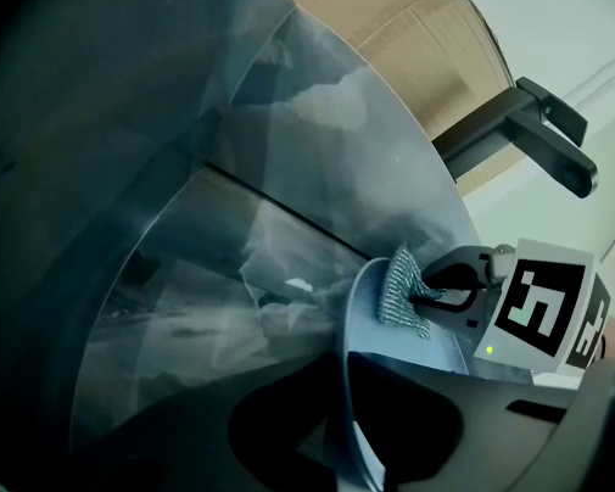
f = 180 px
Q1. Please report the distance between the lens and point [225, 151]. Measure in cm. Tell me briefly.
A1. Depth: 14 cm.

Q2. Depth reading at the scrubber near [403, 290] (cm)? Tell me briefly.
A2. Approximately 18 cm.

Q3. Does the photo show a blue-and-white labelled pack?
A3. Nope.

